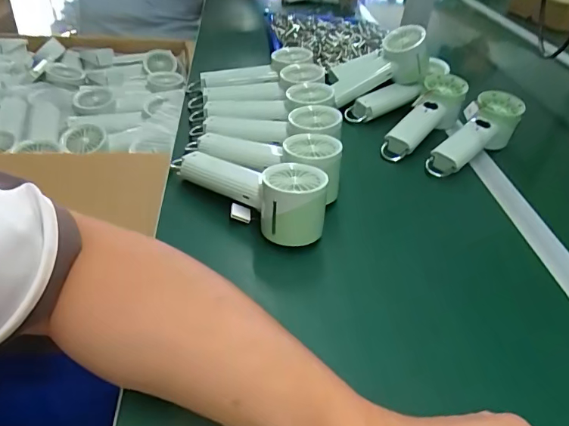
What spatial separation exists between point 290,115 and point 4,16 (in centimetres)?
226.3

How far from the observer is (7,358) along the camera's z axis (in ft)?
2.49

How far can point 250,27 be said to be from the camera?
3.202 ft

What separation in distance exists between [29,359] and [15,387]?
0.07 m

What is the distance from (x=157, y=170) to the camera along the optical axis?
57.9 cm

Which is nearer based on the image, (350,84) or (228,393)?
(228,393)

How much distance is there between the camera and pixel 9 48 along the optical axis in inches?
30.46

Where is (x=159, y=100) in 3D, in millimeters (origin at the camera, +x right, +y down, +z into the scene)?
(-198, -178, 671)

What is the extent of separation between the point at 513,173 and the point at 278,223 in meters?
0.94

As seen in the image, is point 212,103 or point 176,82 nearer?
point 212,103

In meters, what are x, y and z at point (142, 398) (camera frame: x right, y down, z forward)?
(-0.095, 0.124, 0.284)

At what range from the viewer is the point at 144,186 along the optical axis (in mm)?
610

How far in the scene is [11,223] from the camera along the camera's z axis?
0.25m

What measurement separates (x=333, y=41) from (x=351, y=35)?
5.7 centimetres

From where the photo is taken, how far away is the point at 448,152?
55.0 cm

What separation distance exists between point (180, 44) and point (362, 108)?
16.32 inches

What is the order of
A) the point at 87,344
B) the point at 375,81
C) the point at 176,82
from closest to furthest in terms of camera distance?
1. the point at 87,344
2. the point at 375,81
3. the point at 176,82

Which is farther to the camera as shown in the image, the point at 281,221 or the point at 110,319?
the point at 281,221

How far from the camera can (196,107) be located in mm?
600

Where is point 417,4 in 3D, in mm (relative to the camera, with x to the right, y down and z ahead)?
(237, -371, 756)

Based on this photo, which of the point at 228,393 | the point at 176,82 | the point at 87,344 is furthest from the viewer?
the point at 176,82

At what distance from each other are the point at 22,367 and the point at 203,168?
23.11 inches

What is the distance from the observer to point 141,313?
10.45 inches
